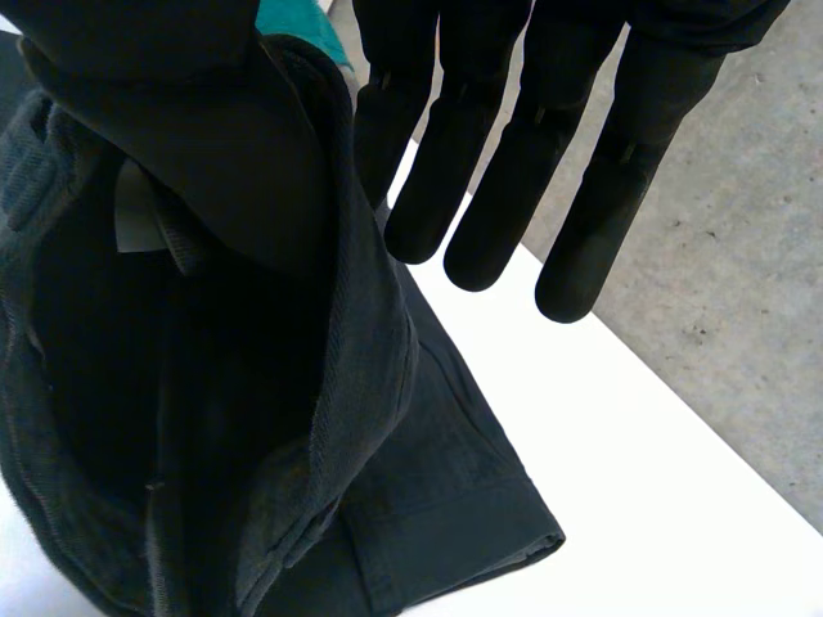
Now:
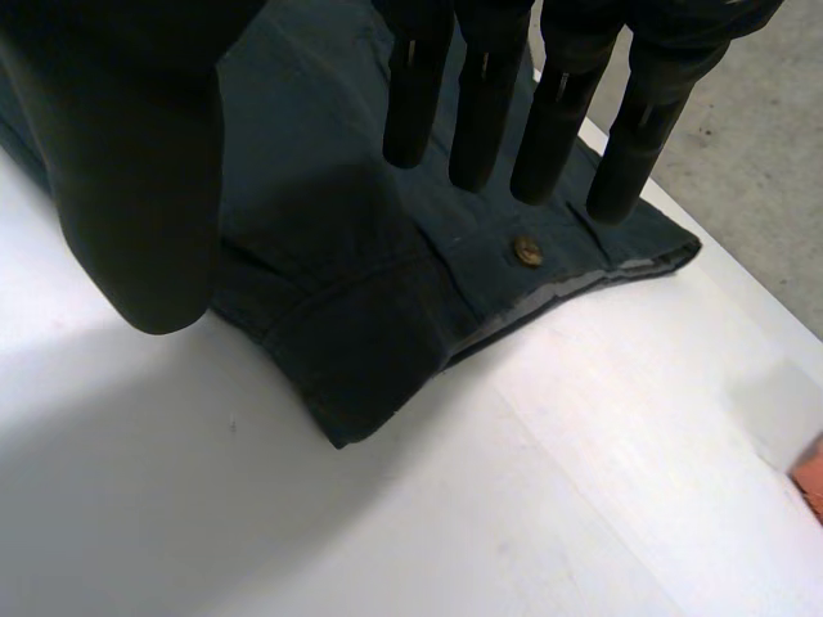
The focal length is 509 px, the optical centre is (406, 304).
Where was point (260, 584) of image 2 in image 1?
out of view
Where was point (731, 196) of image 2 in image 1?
[730, 393]
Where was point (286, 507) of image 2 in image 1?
out of view
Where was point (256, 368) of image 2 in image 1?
out of view
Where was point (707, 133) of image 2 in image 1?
[702, 332]
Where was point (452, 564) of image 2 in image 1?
out of view
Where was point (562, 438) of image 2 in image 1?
out of view
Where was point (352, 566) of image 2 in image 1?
out of view
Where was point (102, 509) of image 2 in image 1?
out of view
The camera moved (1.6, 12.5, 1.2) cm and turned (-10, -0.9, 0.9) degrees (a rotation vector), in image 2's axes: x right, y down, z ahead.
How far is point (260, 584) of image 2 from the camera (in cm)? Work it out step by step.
Match in image 1: out of view, so can't triangulate
Depth: about 12.1 cm
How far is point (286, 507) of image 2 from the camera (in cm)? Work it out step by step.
Match in image 1: out of view, so can't triangulate
Depth: about 13.3 cm
